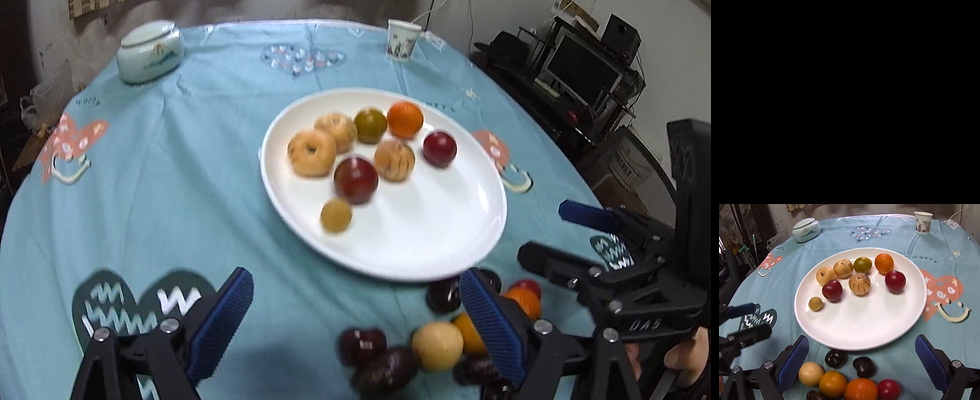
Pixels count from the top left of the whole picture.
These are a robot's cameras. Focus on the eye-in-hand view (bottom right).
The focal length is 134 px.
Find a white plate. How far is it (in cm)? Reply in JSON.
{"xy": [864, 328], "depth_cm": 21.4}
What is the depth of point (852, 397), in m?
0.120
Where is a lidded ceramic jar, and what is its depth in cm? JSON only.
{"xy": [806, 230], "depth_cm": 47.5}
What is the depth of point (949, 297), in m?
0.230
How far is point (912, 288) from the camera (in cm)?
24.3
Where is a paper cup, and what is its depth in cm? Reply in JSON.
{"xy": [923, 222], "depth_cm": 38.6}
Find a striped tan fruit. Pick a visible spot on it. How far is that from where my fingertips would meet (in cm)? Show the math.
Where the fingertips would meet: pixel (863, 335), depth ≈ 12.9 cm
Striped tan fruit: pixel (859, 284), depth ≈ 23.9 cm
Ahead = object depth - fingertip depth = 23.9 - 12.9 = 11.0 cm
Right of the fingertips ≈ -0.6 cm
Down from the fingertips ≈ -6.3 cm
Total distance = √(ahead² + right² + down²) = √(11.0² + (-0.6)² + (-6.3)²) = 12.7 cm
